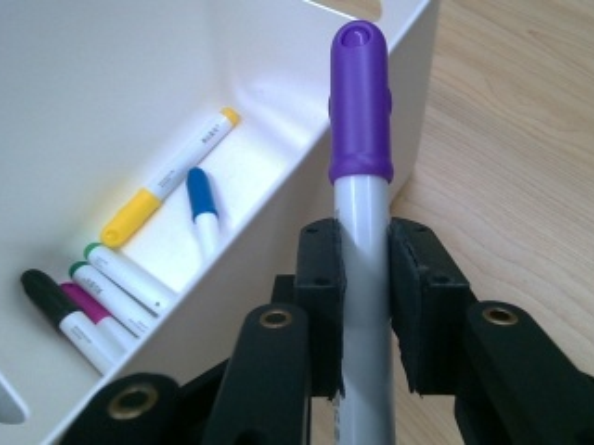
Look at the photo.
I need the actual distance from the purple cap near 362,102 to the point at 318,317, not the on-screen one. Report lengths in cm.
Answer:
6.2
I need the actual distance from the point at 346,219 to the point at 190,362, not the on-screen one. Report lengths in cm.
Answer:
7.3
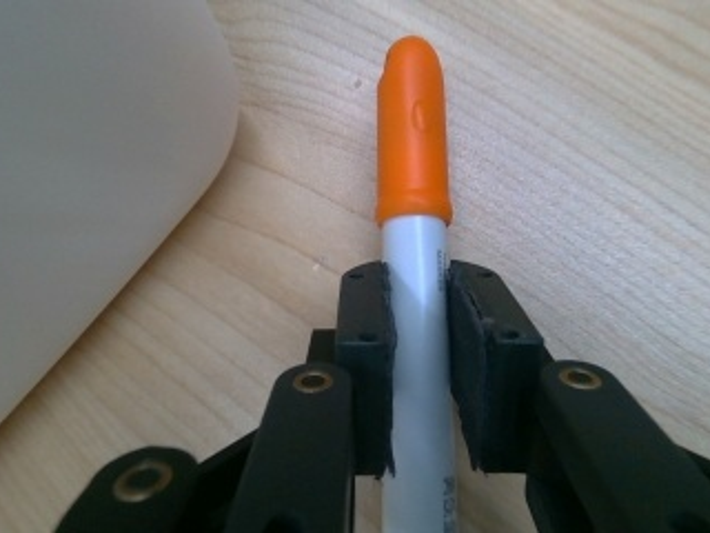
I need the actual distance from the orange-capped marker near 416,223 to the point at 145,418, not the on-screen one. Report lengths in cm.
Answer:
8.0
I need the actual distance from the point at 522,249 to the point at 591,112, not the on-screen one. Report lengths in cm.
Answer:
4.2
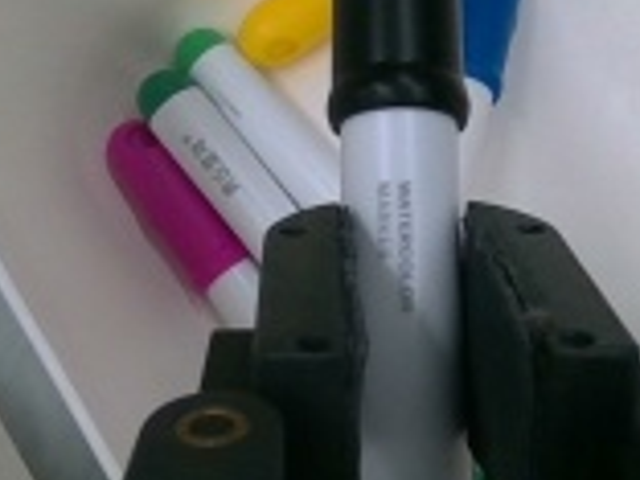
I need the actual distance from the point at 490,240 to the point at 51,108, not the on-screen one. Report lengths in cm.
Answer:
12.8
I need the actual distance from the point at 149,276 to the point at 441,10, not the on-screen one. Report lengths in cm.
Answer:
11.5
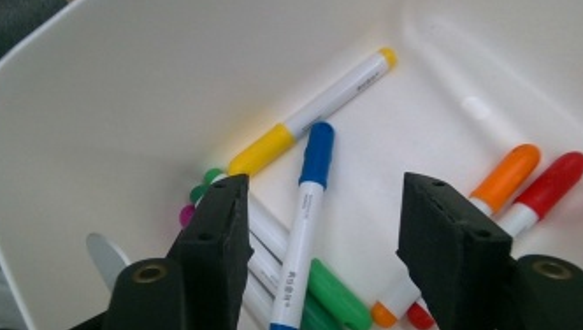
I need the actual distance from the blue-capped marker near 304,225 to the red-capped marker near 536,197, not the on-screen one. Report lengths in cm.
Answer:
13.3
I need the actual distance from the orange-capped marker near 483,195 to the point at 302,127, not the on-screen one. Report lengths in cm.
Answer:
11.6
